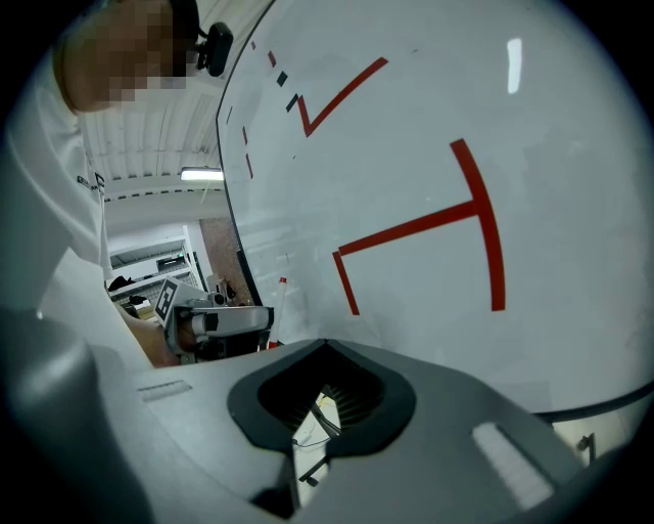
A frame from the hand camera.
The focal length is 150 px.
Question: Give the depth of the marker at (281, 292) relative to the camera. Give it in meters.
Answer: 0.170 meters

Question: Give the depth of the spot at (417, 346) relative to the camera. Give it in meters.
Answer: 0.132 meters

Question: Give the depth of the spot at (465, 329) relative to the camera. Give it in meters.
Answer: 0.096 meters

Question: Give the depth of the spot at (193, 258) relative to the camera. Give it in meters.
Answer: 1.661 meters

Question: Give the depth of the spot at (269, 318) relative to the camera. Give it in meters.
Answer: 0.158 meters

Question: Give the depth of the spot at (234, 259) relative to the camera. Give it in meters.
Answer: 4.452 meters

